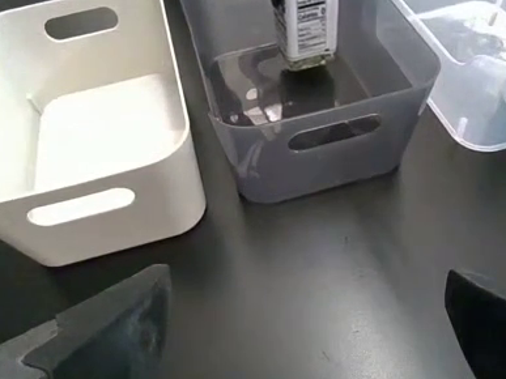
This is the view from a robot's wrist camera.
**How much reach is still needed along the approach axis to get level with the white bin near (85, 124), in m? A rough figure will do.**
Approximately 0.27 m

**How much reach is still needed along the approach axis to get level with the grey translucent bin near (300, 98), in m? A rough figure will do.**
Approximately 0.27 m

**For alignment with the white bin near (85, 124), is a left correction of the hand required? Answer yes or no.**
Yes

